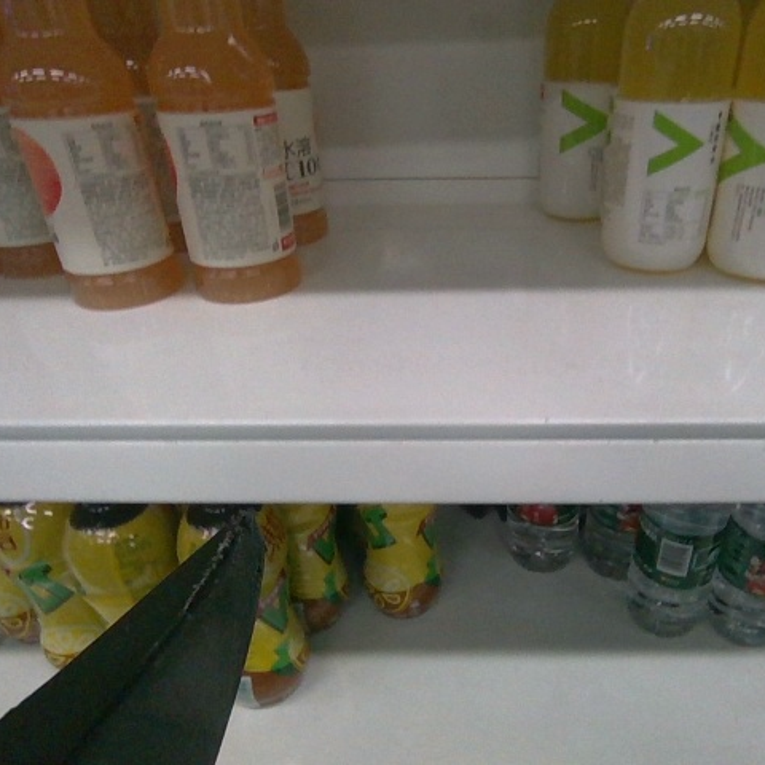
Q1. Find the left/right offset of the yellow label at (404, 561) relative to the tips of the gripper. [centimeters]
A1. 5.5 cm to the left or so.

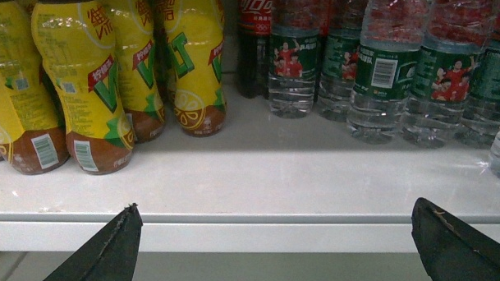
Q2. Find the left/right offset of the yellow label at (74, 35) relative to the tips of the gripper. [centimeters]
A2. 14.9 cm to the left or so.

